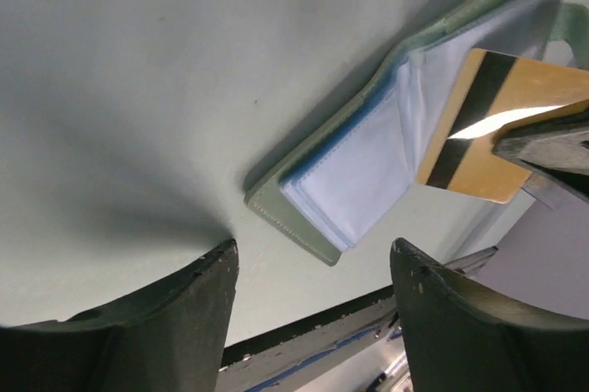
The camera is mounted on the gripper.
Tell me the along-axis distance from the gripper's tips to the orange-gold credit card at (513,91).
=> 0.06 m.
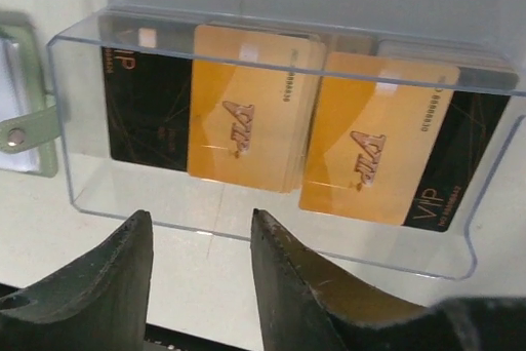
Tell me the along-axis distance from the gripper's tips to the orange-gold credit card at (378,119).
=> 0.06 m.
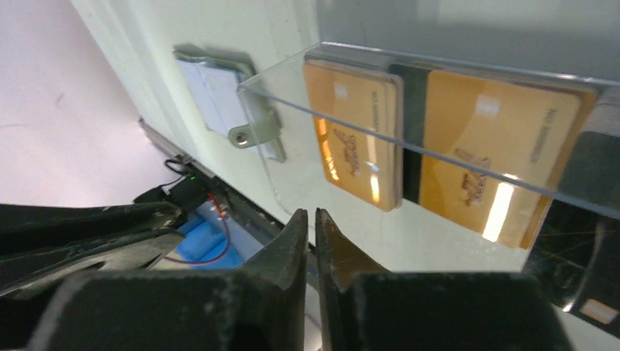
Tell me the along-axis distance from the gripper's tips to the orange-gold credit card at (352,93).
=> 0.05 m.
